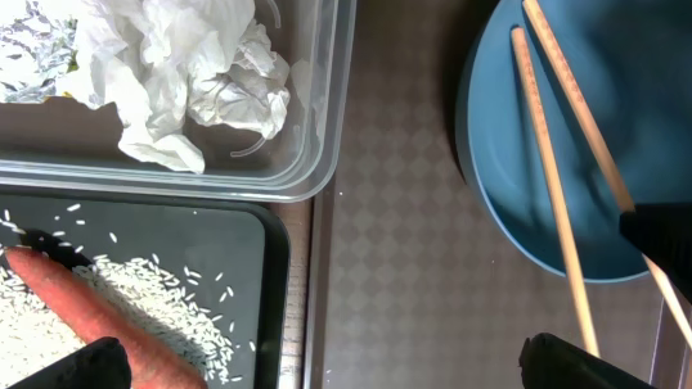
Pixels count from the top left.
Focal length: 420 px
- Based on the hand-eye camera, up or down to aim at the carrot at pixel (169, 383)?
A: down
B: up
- A
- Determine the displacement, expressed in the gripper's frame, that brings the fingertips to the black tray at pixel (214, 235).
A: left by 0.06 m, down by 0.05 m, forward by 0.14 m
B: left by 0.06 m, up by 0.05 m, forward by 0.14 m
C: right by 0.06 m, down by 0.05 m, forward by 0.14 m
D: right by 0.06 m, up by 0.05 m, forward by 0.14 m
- A
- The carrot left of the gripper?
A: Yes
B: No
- A
